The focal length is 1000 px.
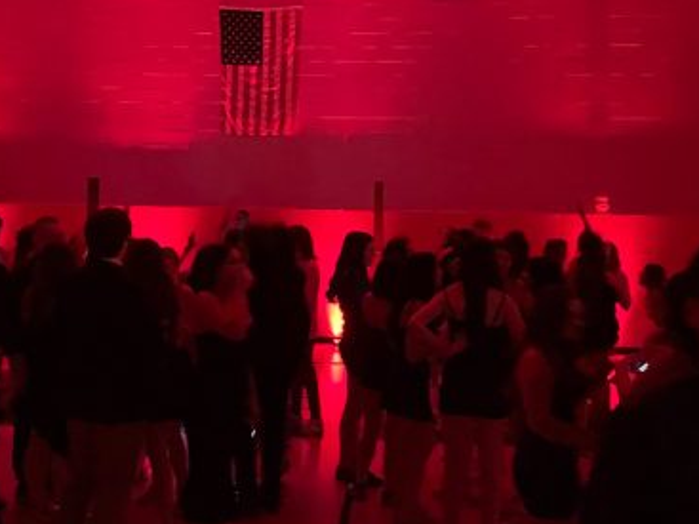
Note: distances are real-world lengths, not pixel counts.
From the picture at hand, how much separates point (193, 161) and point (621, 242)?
15.8ft

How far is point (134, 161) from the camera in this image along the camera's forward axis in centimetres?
1134

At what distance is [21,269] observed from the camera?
5283mm

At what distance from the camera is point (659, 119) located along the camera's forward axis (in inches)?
430

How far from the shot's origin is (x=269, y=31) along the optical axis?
1115cm

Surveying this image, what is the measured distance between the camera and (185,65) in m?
11.3

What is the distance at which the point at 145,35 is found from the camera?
37.4ft

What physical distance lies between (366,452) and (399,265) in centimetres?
127

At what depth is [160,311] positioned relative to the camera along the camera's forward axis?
4.18m

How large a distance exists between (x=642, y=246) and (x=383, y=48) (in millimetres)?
3581

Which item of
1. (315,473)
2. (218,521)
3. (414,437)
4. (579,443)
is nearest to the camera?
(579,443)

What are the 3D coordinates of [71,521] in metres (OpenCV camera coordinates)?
(-1.18, 1.10, 4.30)

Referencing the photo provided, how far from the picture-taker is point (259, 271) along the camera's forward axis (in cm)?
540

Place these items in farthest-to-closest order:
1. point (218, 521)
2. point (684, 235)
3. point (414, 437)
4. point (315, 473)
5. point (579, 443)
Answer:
point (684, 235) > point (315, 473) > point (414, 437) > point (218, 521) > point (579, 443)

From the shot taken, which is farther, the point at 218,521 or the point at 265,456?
the point at 265,456

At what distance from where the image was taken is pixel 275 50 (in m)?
11.2

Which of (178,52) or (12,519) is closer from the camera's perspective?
(12,519)

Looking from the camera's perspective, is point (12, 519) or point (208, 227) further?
point (208, 227)

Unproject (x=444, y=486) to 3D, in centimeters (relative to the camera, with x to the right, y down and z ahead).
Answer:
(45, 107, 485)

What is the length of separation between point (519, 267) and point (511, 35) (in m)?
4.99

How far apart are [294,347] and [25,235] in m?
1.63

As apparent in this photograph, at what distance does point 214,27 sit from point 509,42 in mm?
3344

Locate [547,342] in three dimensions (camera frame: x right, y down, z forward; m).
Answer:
(0.70, 0.28, 3.60)
